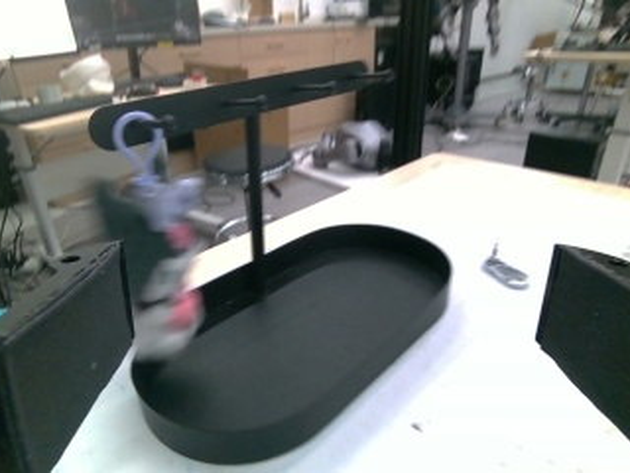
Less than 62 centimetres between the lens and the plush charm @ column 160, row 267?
Yep

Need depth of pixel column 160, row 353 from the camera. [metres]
0.294 metres

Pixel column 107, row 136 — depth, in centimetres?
23.7 centimetres

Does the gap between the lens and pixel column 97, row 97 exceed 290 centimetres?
Nope

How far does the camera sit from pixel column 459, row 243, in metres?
0.487 metres

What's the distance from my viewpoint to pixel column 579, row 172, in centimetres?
187.1 centimetres

